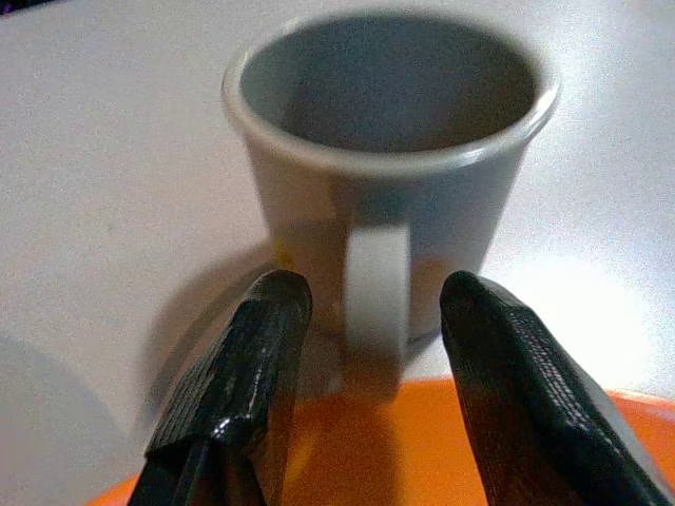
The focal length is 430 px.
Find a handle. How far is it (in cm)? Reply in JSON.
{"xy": [375, 295], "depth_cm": 8.3}
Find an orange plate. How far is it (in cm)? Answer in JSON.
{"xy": [402, 453], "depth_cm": 12.1}
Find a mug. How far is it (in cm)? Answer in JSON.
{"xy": [354, 200], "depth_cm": 9.5}
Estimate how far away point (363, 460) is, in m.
0.121
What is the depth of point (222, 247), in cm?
18.2
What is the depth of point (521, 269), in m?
0.172
